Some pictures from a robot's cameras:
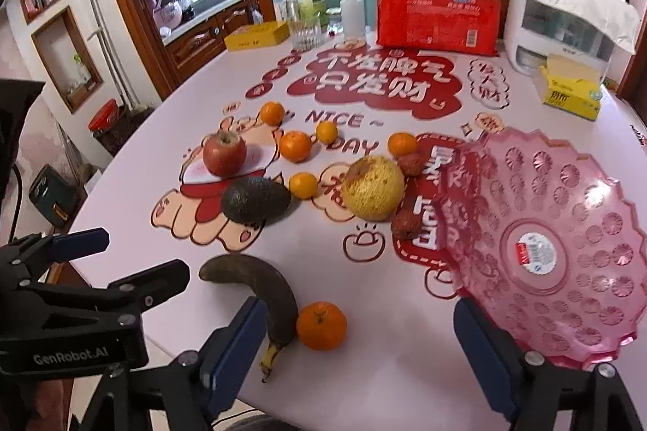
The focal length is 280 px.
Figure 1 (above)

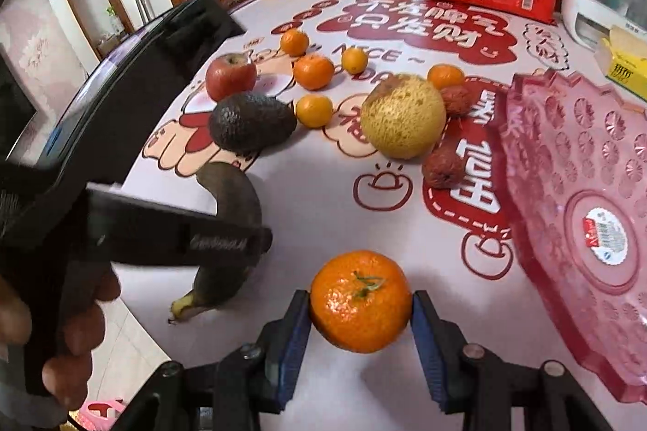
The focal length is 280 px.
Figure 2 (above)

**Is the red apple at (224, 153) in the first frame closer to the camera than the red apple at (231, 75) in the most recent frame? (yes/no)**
no

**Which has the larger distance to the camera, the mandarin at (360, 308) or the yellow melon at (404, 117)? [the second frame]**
the yellow melon

